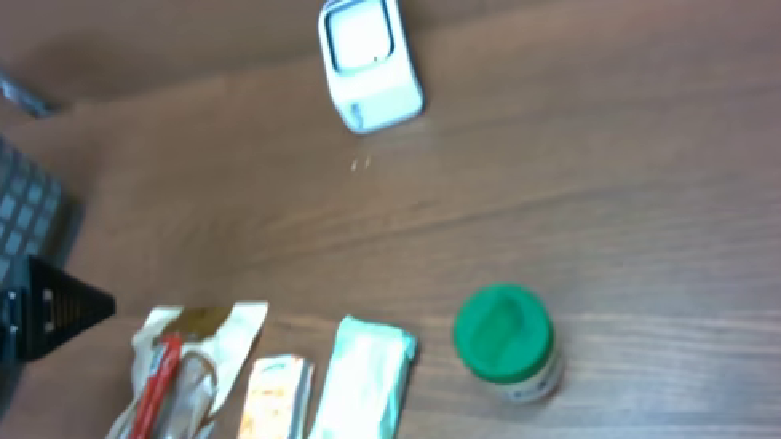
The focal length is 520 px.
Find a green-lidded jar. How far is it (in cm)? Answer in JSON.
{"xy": [505, 334], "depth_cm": 34.0}
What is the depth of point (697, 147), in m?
0.43
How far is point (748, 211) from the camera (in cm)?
39.5
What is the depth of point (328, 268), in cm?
52.3
